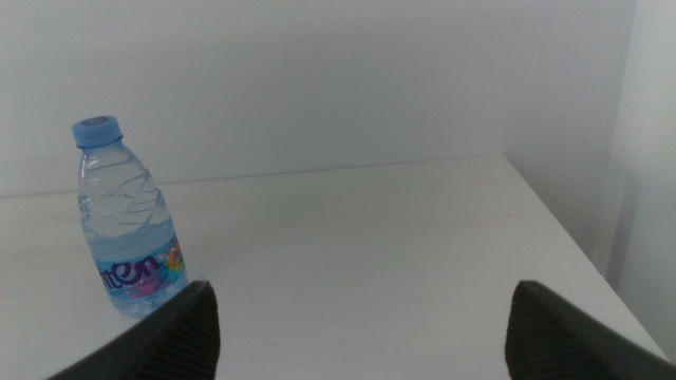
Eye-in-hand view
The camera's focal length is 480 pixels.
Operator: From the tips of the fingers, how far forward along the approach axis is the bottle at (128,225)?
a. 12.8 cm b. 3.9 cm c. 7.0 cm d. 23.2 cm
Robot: d.
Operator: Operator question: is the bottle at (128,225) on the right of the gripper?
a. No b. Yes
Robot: a.
